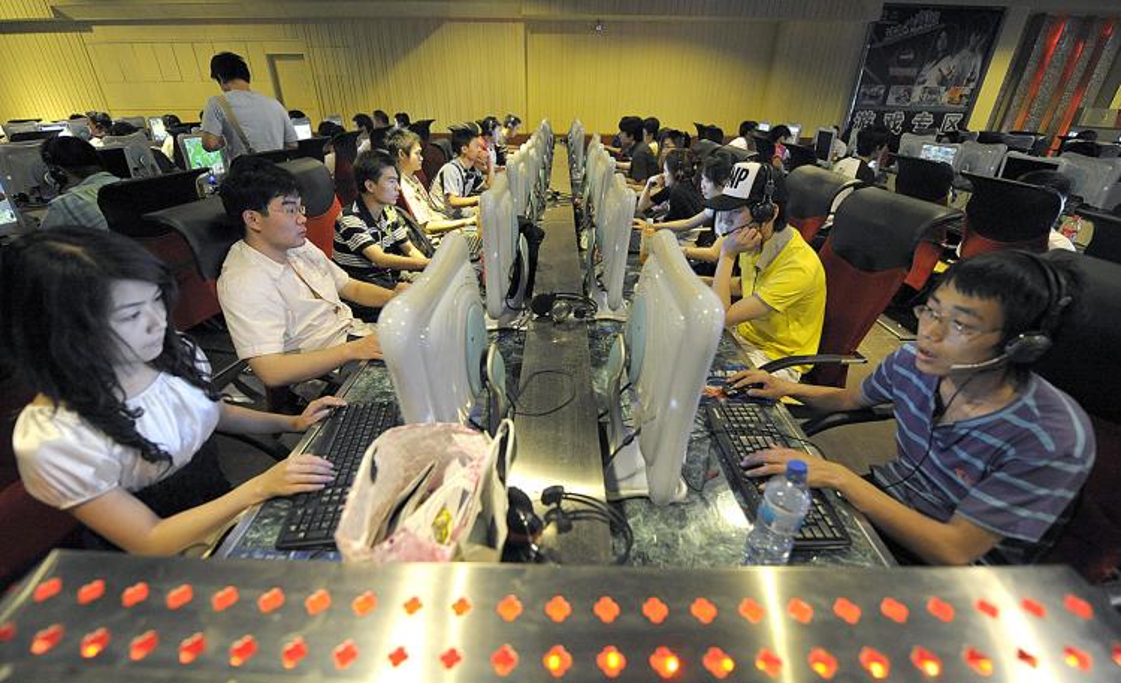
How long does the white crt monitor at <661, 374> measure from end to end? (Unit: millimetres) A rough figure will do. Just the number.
407

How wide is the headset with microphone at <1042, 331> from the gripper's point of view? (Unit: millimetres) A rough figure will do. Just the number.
162

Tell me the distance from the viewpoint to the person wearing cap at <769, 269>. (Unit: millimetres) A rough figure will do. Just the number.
1770

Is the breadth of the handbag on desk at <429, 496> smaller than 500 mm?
yes

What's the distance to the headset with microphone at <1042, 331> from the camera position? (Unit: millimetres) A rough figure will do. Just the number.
944

